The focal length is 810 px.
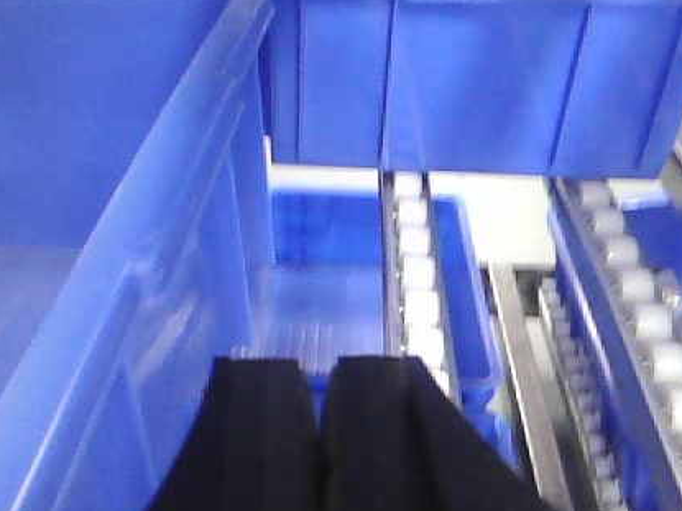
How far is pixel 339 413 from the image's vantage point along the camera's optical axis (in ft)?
0.341

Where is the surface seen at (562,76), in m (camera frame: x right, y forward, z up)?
(0.164, 0.601, 0.133)

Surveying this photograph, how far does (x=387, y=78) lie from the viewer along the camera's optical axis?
0.601 meters

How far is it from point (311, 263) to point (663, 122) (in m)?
0.712

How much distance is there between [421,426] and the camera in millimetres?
100

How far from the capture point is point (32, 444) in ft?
0.606

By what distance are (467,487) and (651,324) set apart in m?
0.480

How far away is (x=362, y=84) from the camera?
0.605 meters

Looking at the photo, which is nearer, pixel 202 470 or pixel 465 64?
pixel 202 470

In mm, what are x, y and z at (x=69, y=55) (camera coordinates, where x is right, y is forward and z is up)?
(-144, 421, 107)

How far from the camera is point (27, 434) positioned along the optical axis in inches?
7.32

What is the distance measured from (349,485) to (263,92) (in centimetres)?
54.2

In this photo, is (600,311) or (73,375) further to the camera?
(600,311)

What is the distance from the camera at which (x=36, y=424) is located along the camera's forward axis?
188 millimetres

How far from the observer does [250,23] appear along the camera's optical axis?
0.356 metres

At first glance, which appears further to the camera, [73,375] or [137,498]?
[137,498]

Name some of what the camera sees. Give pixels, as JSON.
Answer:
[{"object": "blue bin", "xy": [30, 319]}]

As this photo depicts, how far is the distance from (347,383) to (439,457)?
20mm
